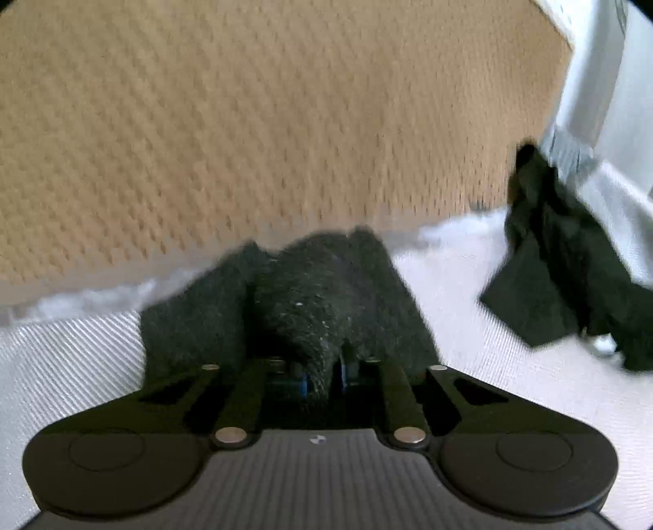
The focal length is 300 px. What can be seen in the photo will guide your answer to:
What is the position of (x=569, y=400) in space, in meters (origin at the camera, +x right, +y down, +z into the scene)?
(0.218, 0.115, 0.184)

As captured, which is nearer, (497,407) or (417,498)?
(417,498)

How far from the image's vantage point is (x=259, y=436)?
0.209ft

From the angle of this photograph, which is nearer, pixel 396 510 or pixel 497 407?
pixel 396 510

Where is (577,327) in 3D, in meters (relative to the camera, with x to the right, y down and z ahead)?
(0.286, 0.063, 0.249)

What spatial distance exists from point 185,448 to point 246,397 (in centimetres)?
2.7

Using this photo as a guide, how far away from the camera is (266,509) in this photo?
42 millimetres

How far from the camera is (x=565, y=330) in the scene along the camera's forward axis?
0.24 meters

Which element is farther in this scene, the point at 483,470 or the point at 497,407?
the point at 497,407

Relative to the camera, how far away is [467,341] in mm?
223

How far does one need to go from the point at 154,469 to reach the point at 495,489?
0.07m

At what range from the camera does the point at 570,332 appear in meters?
0.24

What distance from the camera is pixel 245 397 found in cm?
7.9

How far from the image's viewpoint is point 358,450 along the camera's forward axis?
2.33 inches

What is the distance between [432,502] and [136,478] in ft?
0.20

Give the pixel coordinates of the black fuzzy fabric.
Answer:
(310, 294)

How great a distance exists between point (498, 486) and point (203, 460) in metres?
0.06

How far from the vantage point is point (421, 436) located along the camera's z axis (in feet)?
0.20

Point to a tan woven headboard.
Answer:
(265, 122)
